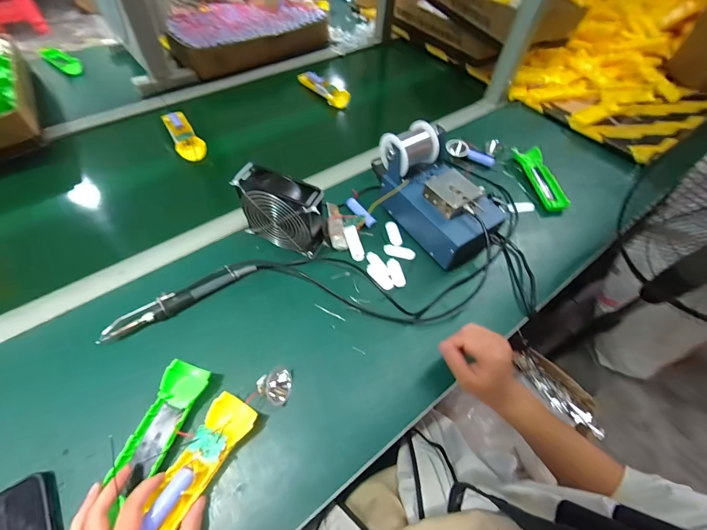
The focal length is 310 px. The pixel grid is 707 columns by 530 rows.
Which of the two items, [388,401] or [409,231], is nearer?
[388,401]

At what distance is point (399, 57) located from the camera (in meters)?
0.988

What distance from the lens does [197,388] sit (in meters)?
0.390

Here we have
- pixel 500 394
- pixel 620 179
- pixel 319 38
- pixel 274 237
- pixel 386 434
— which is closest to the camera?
pixel 500 394

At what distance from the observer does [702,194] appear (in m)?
0.364

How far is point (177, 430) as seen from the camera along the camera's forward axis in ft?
1.131

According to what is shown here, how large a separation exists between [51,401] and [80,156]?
0.533 m

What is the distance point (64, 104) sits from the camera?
0.817 metres

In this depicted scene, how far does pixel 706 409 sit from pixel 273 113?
1.503 m

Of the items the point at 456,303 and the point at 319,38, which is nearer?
the point at 456,303

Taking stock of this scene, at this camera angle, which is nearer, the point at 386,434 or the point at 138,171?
the point at 386,434

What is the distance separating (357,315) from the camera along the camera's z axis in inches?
18.21

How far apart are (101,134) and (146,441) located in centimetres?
66.1

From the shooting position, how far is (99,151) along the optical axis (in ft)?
2.255

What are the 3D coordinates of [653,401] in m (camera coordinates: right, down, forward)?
(0.936, 0.427, 0.974)

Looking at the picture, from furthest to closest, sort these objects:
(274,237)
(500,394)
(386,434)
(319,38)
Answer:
1. (319,38)
2. (274,237)
3. (386,434)
4. (500,394)

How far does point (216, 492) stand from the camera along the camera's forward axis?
335mm

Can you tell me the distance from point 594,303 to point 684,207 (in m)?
0.816

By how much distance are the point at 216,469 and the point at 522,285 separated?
478 mm

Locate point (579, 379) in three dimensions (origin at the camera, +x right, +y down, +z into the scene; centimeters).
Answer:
(82.6, 41.9, 113.8)

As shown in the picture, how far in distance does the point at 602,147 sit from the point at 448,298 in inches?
21.04

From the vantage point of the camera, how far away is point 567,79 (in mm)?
799

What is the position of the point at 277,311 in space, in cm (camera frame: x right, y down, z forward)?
(-11.9, 7.3, 48.7)
